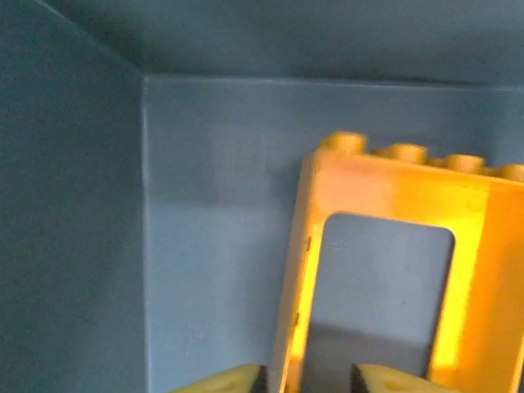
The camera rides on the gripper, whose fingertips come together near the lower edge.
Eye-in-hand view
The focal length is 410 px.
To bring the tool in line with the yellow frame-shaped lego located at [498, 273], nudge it right.
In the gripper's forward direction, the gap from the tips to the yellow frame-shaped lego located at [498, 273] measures 3.7 cm.
